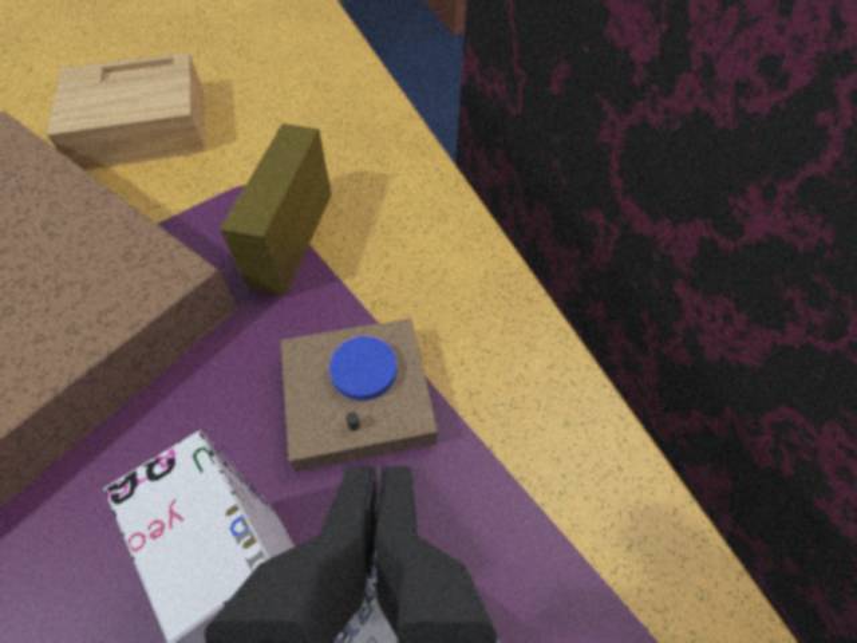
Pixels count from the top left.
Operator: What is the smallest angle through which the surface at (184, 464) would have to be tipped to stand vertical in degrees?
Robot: 90
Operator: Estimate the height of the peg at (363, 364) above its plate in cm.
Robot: 0.6
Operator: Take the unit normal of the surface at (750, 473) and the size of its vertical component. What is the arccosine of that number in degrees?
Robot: 90
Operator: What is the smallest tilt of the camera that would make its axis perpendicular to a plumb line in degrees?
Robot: 57
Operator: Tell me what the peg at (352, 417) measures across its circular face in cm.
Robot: 0.6
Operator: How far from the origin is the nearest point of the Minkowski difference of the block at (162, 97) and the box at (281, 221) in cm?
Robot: 7.9
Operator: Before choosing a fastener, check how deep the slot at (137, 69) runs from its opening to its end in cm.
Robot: 0.5
